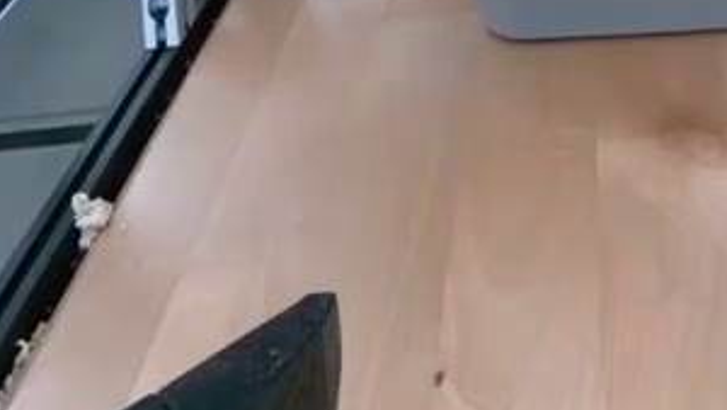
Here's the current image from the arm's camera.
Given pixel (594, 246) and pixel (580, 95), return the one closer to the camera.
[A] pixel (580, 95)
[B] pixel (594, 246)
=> [B] pixel (594, 246)
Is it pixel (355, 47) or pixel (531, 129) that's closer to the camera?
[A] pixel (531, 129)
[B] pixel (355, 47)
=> [A] pixel (531, 129)
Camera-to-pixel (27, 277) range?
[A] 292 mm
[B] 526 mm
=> [A] 292 mm
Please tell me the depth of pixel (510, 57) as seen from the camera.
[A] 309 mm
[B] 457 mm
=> [A] 309 mm
